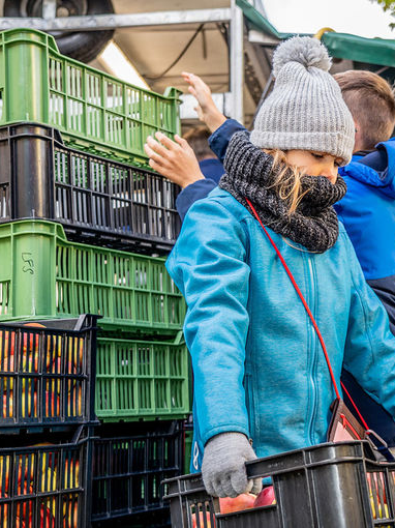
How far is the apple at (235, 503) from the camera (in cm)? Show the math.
Edge pixels: (219, 506), (256, 498)
True size: about 7.9 cm
Apparent size = sqrt((256 - 219)^2 + (506 - 498)^2) = 38 px
Focal length: about 850 px
Distance from the camera = focal length * true size / apparent size = 850 * 7.9 / 38 = 176.7 cm
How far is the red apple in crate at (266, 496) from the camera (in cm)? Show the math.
Edge pixels: (265, 486), (265, 506)
True size: about 4.2 cm
Apparent size = 506 - 486 = 20 px
Distance from the camera = focal length * true size / apparent size = 850 * 4.2 / 20 = 178.5 cm
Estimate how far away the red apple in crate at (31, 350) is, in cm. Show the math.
Edge pixels: (35, 322), (31, 372)
True size: about 16.9 cm
Apparent size = sqrt((35 - 31)^2 + (372 - 322)^2) = 50 px
Distance from the camera = focal length * true size / apparent size = 850 * 16.9 / 50 = 287.3 cm
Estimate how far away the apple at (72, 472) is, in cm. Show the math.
Edge pixels: (72, 458), (71, 489)
True size: about 10.1 cm
Apparent size = sqrt((72 - 71)^2 + (489 - 458)^2) = 31 px
Distance from the camera = focal length * true size / apparent size = 850 * 10.1 / 31 = 276.9 cm
